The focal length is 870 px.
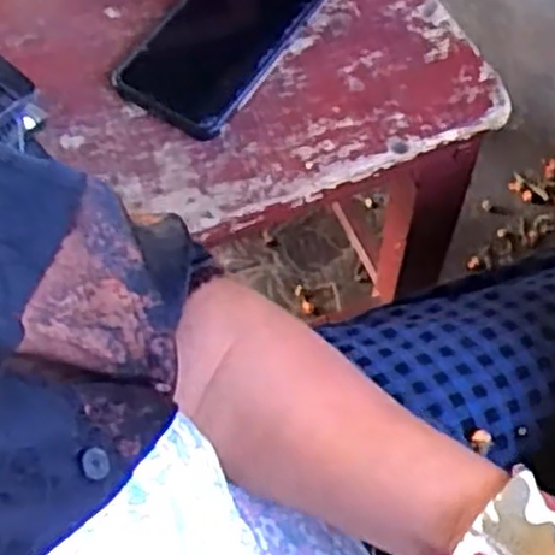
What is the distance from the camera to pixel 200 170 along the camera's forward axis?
1.780 feet

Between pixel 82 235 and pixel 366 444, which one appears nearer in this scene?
pixel 82 235

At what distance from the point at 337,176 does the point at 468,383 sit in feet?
0.499

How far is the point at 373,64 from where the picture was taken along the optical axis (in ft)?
1.934

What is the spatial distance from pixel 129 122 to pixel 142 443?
12.52 inches

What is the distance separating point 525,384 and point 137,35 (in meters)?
0.351

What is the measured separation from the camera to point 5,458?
24.5 centimetres

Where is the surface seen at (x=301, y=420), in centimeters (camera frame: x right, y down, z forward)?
(1.0, 5.7, 35.1)

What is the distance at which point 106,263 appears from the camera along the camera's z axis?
0.311m

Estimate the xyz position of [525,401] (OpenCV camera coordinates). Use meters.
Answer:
(0.138, 0.069, 0.480)

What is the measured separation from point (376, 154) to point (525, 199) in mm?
654

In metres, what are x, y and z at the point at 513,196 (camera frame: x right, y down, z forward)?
(0.317, -0.108, 1.149)

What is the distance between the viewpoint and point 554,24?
1.391m

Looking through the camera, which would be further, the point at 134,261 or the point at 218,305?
the point at 218,305

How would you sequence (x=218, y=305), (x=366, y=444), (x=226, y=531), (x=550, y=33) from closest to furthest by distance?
(x=226, y=531) → (x=366, y=444) → (x=218, y=305) → (x=550, y=33)

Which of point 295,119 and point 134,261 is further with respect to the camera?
point 295,119

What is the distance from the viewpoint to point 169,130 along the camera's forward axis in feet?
1.826

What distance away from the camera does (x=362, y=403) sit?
35.4 centimetres

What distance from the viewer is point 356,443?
0.343 m

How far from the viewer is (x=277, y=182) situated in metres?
0.534

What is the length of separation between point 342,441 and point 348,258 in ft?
2.547

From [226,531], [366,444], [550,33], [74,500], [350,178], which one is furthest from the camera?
[550,33]
